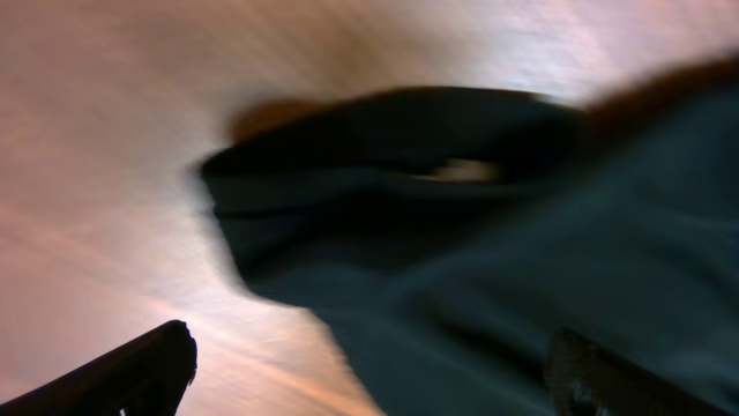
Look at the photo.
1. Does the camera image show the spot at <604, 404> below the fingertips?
Yep
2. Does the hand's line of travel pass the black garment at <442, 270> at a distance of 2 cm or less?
Nope
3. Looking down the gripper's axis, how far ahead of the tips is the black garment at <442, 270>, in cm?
Approx. 7.0 cm
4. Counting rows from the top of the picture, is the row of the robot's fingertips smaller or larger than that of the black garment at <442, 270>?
Larger
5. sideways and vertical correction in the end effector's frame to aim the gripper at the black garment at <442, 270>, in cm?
Right: 3.4 cm; down: 2.8 cm
